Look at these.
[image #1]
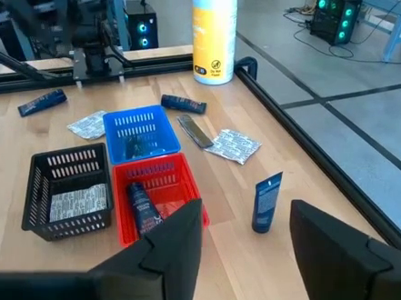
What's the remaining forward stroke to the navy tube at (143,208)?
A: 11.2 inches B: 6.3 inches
A
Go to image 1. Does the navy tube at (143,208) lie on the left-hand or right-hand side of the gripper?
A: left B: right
A
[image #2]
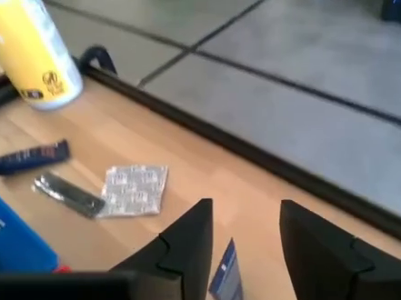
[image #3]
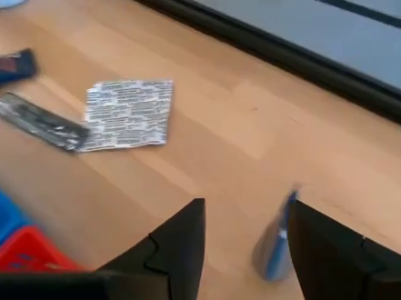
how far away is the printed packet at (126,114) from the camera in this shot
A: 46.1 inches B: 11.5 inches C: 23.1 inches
B
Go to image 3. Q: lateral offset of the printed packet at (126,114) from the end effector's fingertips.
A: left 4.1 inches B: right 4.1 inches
A
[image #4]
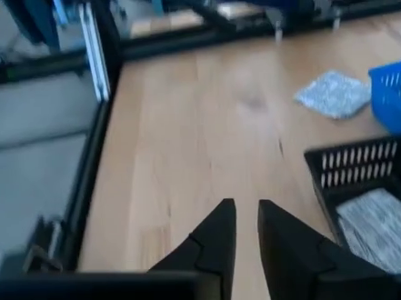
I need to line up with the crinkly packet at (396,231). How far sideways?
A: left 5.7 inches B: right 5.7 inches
B
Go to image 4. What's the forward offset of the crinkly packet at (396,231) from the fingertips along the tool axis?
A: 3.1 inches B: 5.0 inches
B
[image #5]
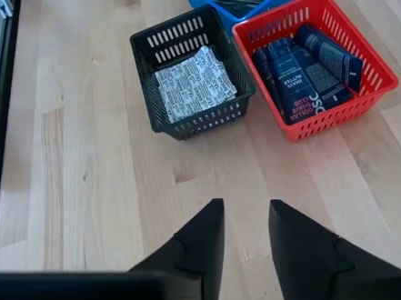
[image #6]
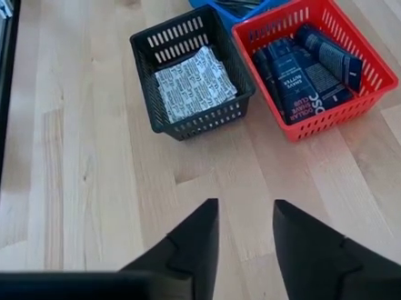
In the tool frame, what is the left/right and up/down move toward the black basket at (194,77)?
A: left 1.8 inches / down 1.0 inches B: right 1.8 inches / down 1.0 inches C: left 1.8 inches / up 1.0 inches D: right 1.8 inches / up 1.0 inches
C
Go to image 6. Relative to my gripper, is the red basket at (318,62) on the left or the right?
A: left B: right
B
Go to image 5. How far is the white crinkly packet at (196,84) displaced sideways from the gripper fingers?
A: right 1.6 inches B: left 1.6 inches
B
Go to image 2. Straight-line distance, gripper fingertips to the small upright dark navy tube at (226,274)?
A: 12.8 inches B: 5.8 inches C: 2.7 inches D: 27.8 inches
B
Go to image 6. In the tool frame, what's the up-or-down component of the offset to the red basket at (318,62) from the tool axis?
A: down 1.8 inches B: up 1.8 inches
B
